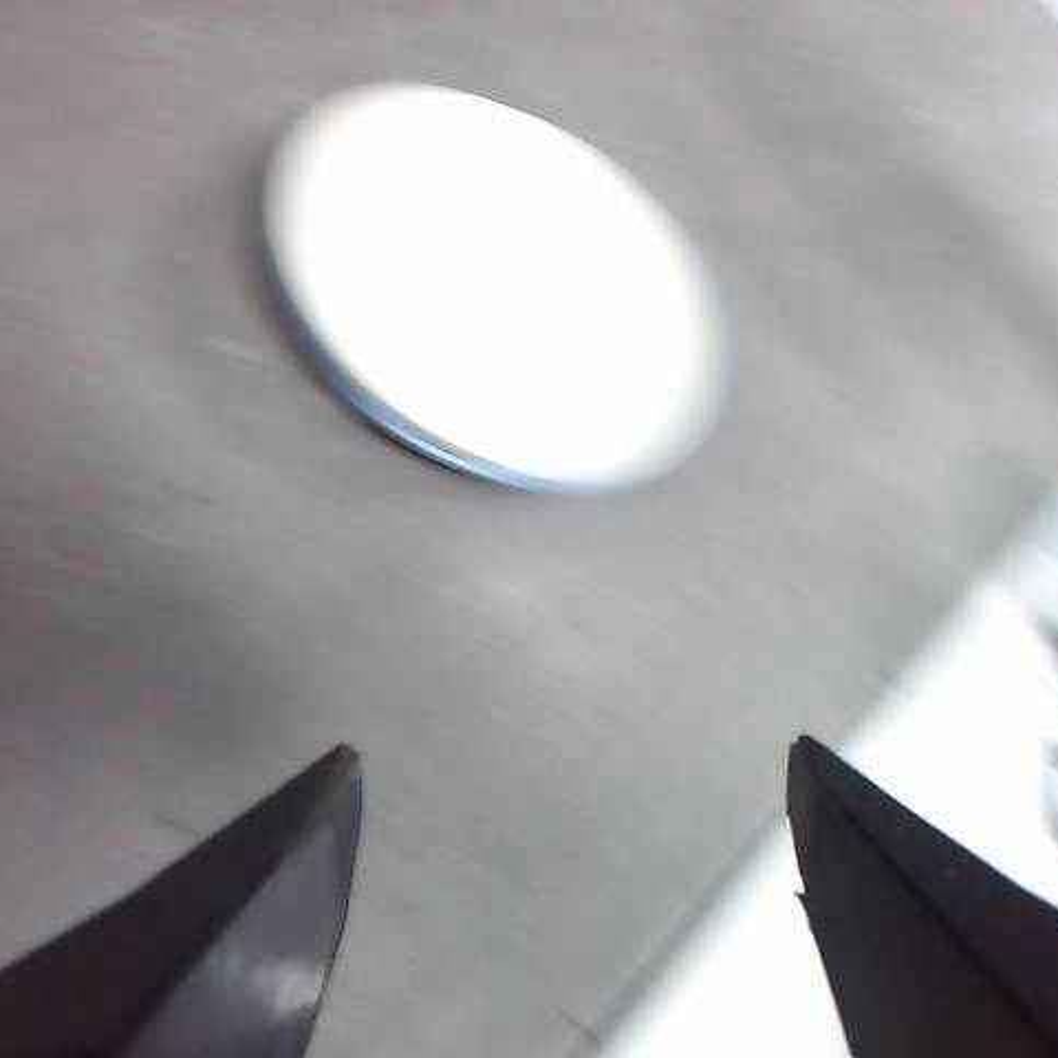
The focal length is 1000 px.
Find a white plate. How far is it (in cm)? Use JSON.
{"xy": [492, 287], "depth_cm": 47.8}
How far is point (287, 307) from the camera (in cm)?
42.9
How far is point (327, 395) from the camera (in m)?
0.420
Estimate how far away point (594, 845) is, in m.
0.389
